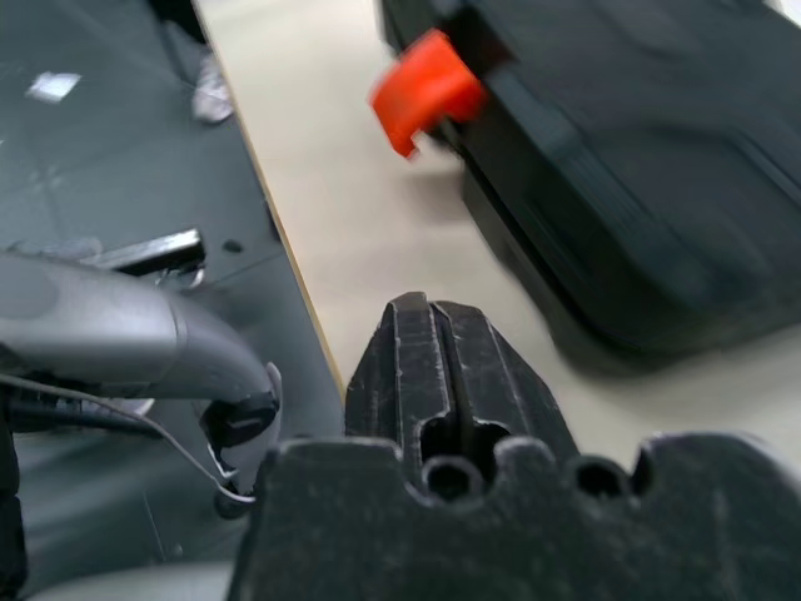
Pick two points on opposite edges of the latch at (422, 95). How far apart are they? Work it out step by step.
True span ≈ 3.6 cm
Opposite edges: (382, 125), (465, 64)
Span in pixels = sqrt((465 - 382)^2 + (125 - 64)^2) = 103 px
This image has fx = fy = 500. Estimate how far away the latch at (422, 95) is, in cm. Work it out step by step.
Depth = focal length * true span / span in pixels = 500 * 3.6 / 103 = 17.5 cm
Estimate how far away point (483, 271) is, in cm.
19.8
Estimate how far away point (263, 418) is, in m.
0.59
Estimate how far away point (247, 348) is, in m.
0.56
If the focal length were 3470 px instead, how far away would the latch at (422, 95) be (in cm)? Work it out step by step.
Depth = focal length * true span / span in pixels = 3470 * 3.6 / 103 = 121.3 cm
